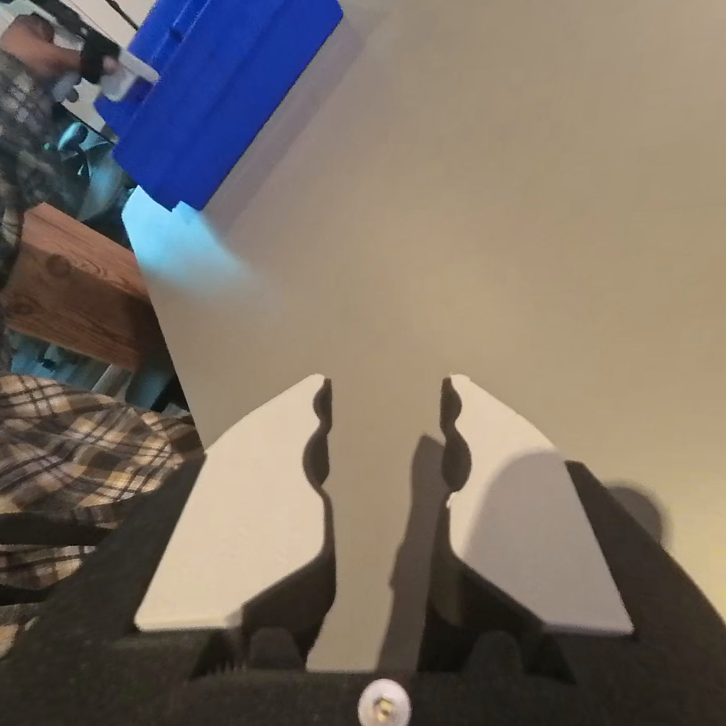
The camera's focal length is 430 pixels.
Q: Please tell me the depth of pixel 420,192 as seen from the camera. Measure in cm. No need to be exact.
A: ~33 cm
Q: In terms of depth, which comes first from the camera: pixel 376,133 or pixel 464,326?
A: Pixel 464,326
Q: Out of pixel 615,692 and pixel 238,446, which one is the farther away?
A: Pixel 238,446
